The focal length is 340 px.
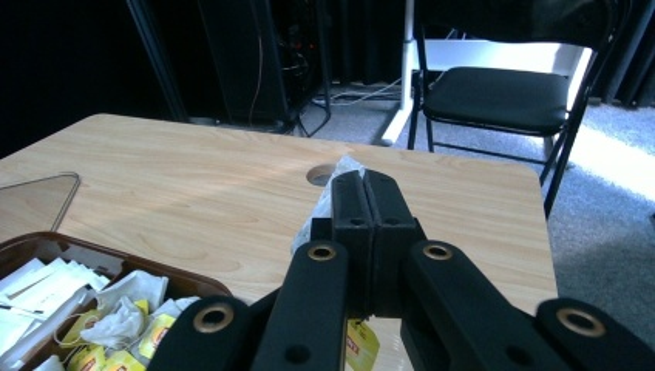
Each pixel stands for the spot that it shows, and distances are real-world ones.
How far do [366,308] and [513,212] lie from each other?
32.8 centimetres

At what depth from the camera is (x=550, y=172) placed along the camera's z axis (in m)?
1.213

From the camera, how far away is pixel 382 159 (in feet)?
1.493

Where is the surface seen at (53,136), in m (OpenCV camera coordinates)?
(-0.509, -0.090, 0.619)

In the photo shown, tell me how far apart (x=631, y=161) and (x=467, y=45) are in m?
0.824

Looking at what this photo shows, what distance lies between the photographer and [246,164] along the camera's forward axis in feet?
1.564

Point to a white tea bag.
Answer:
(320, 207)

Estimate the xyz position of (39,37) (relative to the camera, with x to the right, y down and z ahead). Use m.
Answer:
(-0.910, -0.466, 1.057)

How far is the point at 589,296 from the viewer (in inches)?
35.11

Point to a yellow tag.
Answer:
(359,340)

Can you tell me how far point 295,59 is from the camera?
6.113ft

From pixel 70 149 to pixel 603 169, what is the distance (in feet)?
5.586

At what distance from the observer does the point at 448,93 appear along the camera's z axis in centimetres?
101.6

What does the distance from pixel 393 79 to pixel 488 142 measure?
0.828m

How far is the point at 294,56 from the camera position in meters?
1.844

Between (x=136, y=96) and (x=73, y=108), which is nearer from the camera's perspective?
(x=73, y=108)

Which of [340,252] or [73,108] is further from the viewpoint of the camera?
[73,108]

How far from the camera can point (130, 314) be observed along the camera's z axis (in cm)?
22.0

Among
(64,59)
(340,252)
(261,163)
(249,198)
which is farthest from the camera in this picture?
(64,59)
